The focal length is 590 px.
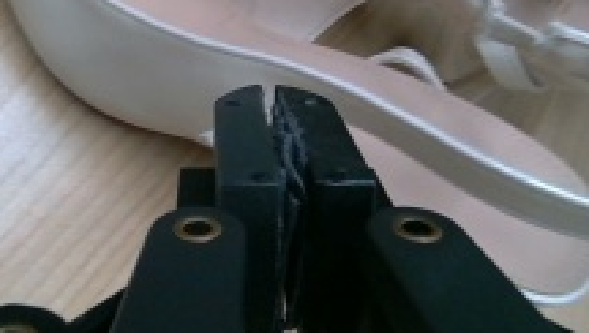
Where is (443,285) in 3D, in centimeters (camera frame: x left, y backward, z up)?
(-1.5, -6.6, -1.2)

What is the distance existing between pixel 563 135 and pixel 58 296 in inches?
9.53

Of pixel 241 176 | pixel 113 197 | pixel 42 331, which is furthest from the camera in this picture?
pixel 113 197

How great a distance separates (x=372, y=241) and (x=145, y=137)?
125 millimetres

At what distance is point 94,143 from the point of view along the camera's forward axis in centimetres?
17.3

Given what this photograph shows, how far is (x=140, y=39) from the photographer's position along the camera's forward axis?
0.144 meters

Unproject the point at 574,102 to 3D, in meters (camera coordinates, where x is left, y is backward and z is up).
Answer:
(-0.137, -0.313, 0.033)

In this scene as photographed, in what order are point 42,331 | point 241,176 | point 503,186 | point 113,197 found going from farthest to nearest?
1. point 113,197
2. point 503,186
3. point 241,176
4. point 42,331

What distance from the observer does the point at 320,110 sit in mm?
97

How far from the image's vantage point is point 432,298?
64mm

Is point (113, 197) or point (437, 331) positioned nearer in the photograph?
point (437, 331)

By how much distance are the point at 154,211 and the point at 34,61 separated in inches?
2.33

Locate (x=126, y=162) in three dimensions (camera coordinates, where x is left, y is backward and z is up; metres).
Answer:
(0.052, -0.176, 0.001)

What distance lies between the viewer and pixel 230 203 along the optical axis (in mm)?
77

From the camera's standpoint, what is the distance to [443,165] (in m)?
0.111

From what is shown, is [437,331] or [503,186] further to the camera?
[503,186]

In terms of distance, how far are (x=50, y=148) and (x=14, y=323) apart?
0.117m

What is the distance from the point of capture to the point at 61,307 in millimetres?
153

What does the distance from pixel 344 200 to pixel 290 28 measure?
125 mm

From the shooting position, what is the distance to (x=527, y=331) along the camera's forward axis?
6.0cm

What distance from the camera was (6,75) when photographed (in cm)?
16.5

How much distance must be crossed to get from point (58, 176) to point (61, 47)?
3.7 cm
